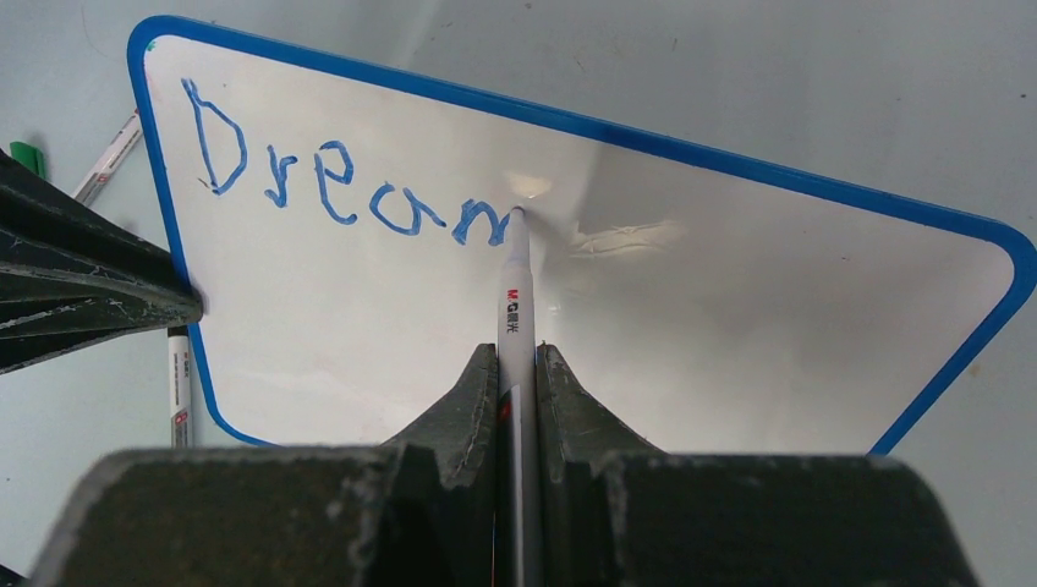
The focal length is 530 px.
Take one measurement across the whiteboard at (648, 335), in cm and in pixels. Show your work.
Real span ≈ 30.4 cm
Opposite edges: (164, 217), (931, 404)
Span in the image = sqrt((931 - 164)^2 + (404 - 217)^2) = 789 px
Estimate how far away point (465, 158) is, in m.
0.174
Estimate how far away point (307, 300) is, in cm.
22.4
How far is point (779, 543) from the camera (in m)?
0.031
